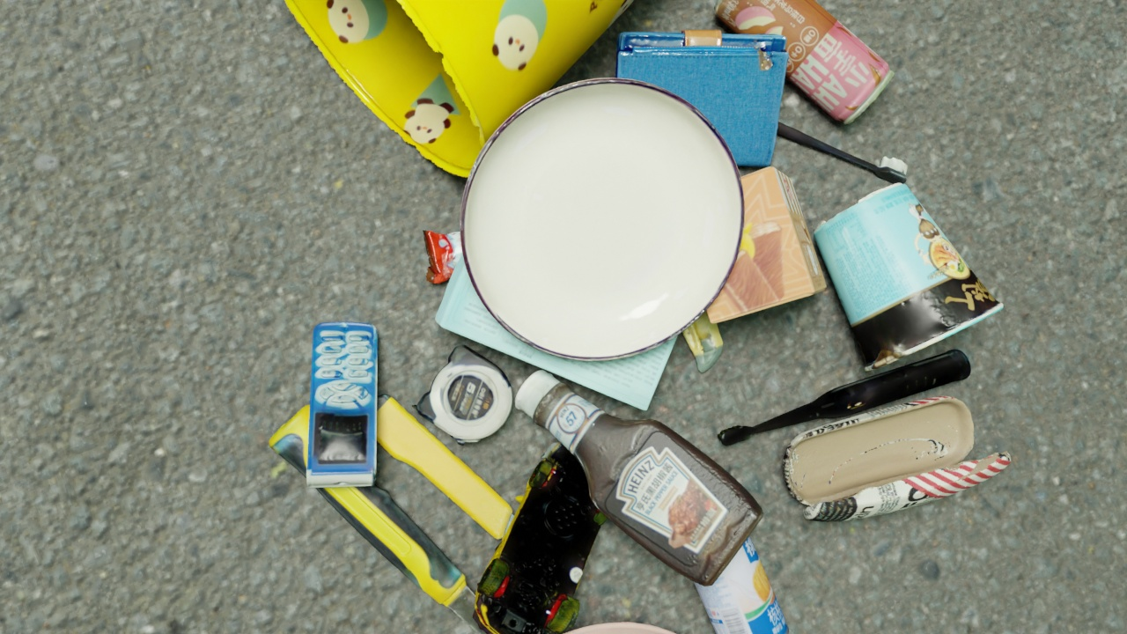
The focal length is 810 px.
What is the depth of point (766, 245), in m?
0.573
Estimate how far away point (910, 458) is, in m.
0.597
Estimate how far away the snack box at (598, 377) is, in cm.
61.3
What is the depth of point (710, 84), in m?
0.622
